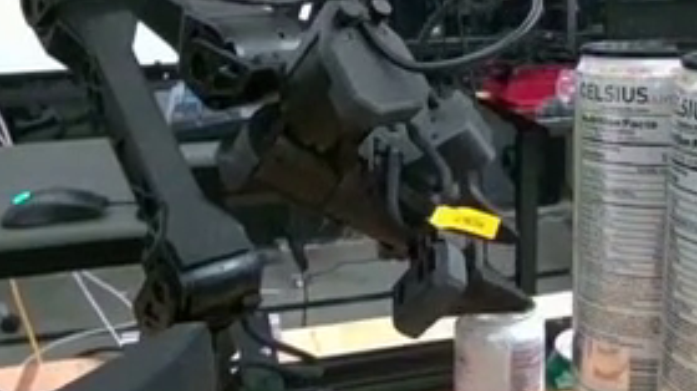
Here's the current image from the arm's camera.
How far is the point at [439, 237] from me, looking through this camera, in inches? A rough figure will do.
20 inches.
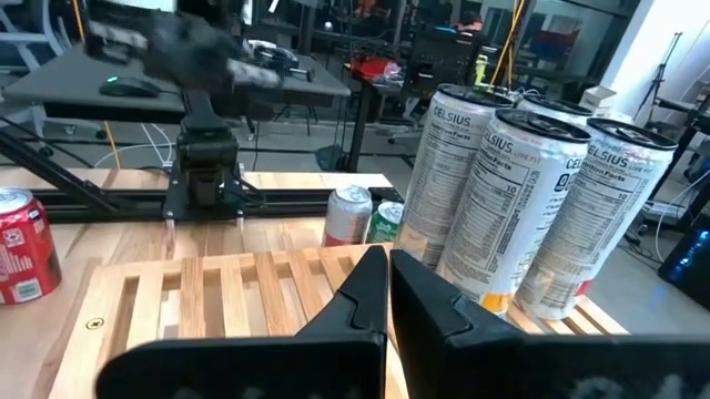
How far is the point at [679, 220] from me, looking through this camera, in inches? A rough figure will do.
106 inches.
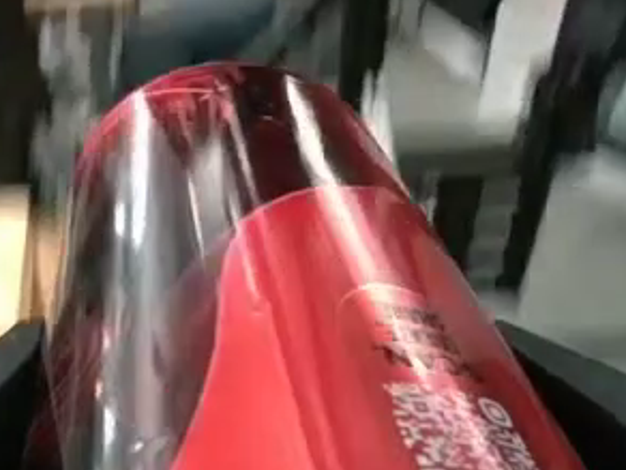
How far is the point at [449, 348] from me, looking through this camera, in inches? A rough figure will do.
3 inches.
